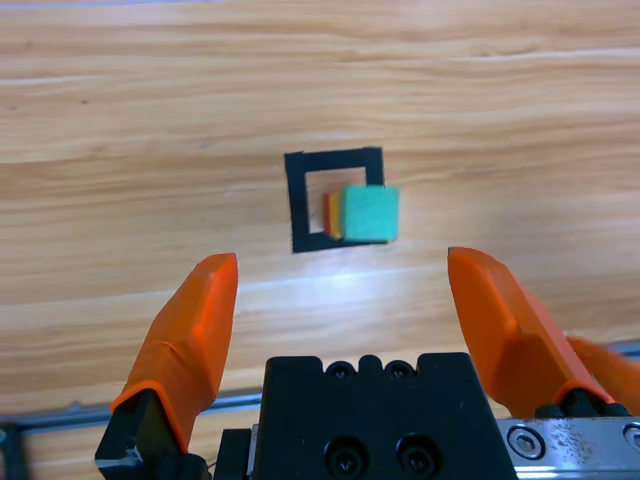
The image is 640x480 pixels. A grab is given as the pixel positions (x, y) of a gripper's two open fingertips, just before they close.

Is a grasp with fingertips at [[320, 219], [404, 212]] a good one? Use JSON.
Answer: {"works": true}

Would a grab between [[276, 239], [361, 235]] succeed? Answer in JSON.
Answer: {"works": false, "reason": "finger_hits_object"}

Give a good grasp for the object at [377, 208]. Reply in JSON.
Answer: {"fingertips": [[325, 213], [400, 213]]}

